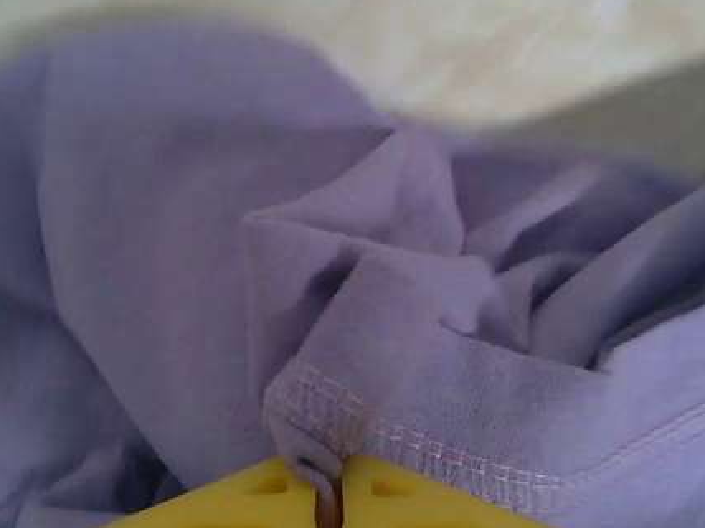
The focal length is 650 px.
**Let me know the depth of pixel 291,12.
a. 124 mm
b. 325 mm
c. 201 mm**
c

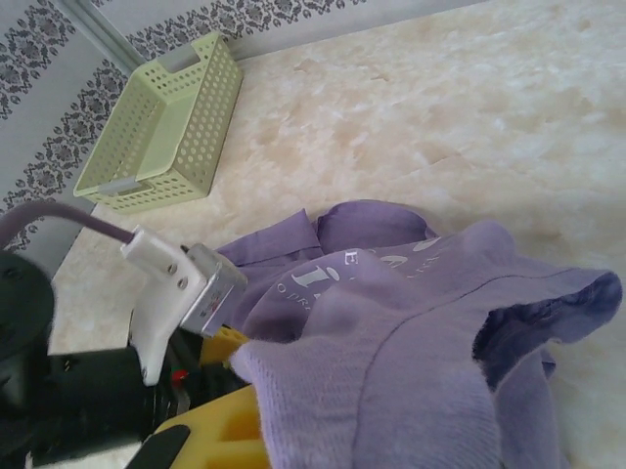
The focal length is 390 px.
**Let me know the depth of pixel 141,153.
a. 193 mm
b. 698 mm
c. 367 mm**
b

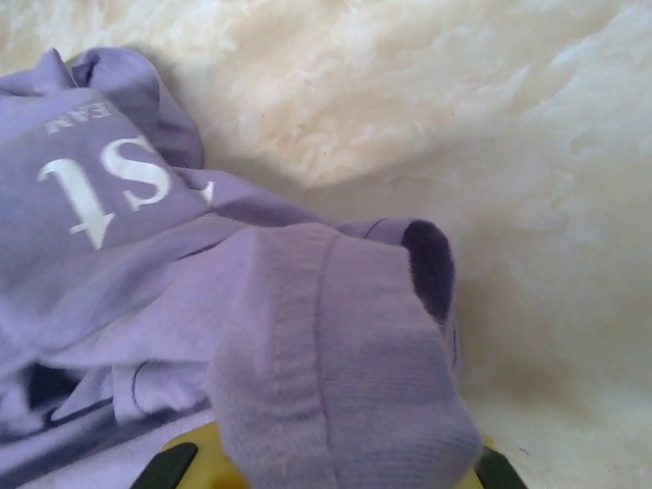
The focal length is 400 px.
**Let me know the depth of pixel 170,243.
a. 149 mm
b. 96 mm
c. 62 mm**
a

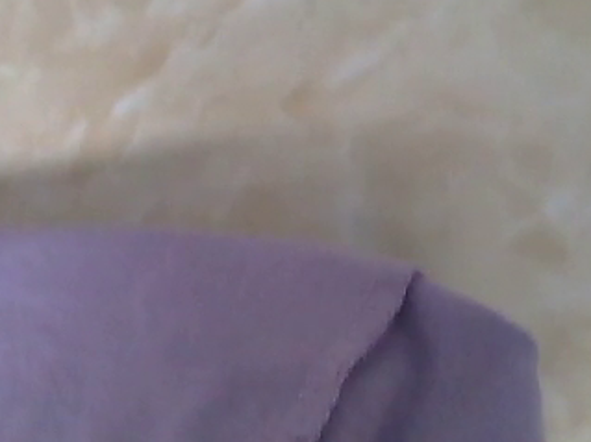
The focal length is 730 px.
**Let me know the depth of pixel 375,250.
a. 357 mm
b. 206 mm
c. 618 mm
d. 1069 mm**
b

